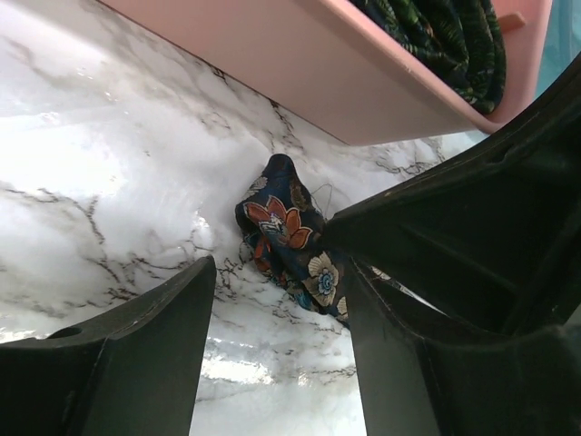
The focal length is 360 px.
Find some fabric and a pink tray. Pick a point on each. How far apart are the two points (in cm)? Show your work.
Fabric: pixel (281, 224), depth ≈ 15.0 cm
Pink tray: pixel (313, 54), depth ≈ 12.3 cm
Offset in the image plane ≈ 6.0 cm
Depth offset = 15.0 - 12.3 = 2.7 cm
Total distance = √(offset in the image plane² + depth offset²) = √(6.0² + 2.7²) = 6.6 cm
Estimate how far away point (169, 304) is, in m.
0.096
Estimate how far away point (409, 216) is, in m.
0.133
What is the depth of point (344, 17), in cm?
9.7
